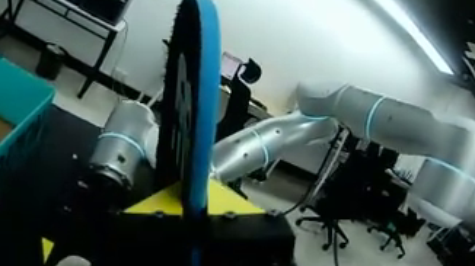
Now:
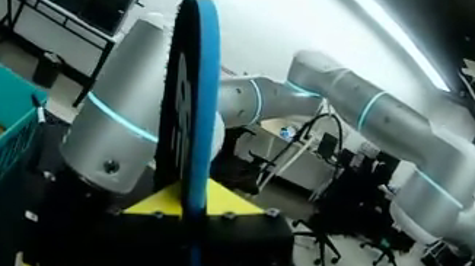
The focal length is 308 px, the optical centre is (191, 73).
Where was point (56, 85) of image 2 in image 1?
[59, 77]
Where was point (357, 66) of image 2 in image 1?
[359, 50]
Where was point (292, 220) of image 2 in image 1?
[298, 206]
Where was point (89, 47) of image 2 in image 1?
[91, 37]
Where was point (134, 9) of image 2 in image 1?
out of view
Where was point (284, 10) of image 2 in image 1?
out of view
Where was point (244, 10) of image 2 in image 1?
out of view
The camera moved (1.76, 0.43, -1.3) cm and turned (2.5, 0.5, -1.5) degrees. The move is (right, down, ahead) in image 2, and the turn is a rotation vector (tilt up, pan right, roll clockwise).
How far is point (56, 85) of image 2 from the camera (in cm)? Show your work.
Match in image 1: (59, 77)
Lens distortion: too large to triangulate
Estimated depth ~ 288.3 cm
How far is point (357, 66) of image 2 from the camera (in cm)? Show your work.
Match in image 1: (359, 50)
Lens distortion: too large to triangulate
Estimated depth ~ 351.6 cm
